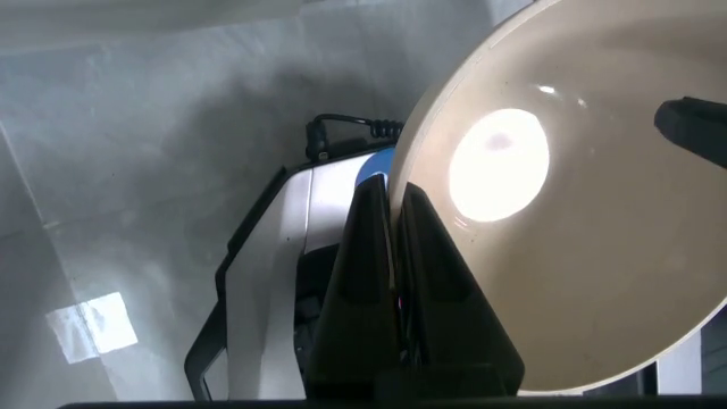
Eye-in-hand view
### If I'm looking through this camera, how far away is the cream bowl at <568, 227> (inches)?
Around 7.5 inches.

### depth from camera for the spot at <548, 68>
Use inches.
Around 6.1 inches.

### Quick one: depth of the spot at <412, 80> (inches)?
Around 27.1 inches.

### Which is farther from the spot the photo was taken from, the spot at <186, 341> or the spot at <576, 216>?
The spot at <186, 341>.

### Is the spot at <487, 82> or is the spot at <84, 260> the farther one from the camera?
The spot at <84, 260>.

